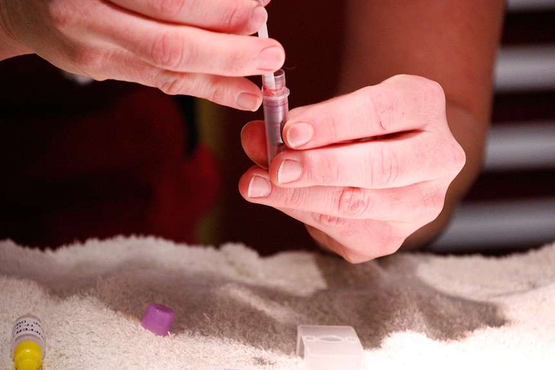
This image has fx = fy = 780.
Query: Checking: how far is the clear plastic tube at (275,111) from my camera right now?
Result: 32.2 cm
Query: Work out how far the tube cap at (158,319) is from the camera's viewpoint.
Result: 33.0 cm
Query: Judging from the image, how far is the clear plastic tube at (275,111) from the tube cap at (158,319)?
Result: 10.1 cm
